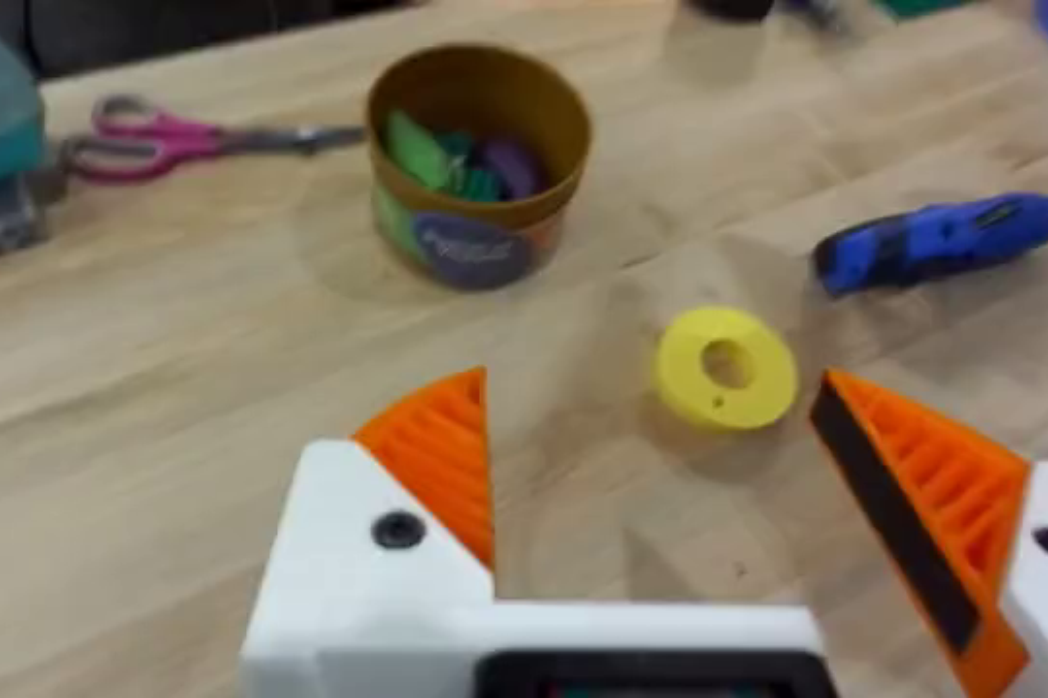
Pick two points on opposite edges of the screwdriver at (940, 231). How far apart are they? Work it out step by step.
Actual span ≈ 5.0 cm
Edges: (934, 206), (951, 274)
Apparent span = √((951 − 934)² + (274 − 206)²) = 70 px
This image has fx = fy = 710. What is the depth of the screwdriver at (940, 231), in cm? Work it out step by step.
Distance from the camera = focal length × actual span ÷ apparent span = 710 × 5.0 ÷ 70 = 50.7 cm
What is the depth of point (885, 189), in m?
0.569
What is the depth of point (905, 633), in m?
0.396
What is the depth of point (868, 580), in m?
0.408
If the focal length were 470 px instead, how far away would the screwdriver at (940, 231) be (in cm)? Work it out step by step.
Distance from the camera = focal length × actual span ÷ apparent span = 470 × 5.0 ÷ 70 = 33.6 cm
